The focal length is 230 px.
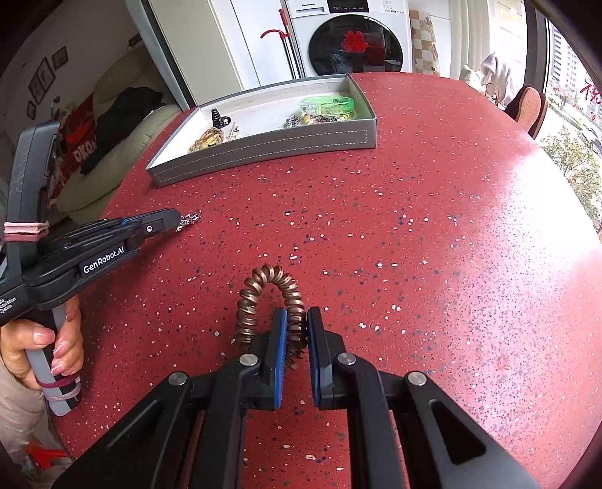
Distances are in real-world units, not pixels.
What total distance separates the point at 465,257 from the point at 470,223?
3.7 centimetres

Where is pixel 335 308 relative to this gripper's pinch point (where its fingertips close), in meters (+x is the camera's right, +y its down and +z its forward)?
(0.025, -0.003, 0.015)

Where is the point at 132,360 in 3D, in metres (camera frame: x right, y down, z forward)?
(-0.143, 0.092, 0.152)

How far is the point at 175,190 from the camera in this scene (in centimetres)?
26.4

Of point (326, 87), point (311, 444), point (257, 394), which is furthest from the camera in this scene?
point (326, 87)

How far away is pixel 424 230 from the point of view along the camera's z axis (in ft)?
0.519

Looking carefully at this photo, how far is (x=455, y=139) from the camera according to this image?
0.210m

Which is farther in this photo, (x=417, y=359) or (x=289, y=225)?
(x=289, y=225)

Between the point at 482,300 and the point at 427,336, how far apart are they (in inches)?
2.04

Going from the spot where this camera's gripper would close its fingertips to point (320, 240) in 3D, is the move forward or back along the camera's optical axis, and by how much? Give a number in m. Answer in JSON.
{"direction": "forward", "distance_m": 0.045}

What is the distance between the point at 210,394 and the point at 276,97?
0.440 metres

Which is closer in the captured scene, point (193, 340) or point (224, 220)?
point (193, 340)

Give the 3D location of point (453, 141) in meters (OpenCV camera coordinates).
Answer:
(0.196, -0.143, 0.209)

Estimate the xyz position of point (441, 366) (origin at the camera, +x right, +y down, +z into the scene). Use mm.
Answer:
(89, 66, 108)

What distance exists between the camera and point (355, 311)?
0.140 metres

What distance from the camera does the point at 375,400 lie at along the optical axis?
54 millimetres

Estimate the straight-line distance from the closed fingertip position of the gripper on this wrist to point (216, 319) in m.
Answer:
0.065

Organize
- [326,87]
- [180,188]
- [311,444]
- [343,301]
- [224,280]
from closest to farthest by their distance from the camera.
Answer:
[311,444], [343,301], [224,280], [180,188], [326,87]

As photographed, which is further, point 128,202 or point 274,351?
point 128,202

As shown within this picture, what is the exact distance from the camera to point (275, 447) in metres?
0.104

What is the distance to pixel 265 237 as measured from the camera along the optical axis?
18.7 centimetres

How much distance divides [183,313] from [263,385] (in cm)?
12.8

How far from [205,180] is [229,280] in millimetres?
151

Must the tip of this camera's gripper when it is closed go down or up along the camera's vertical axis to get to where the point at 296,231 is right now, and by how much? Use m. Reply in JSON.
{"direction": "up", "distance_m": 0.057}

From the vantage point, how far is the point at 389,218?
0.171m

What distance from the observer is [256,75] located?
1005 millimetres

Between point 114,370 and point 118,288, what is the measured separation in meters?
0.092
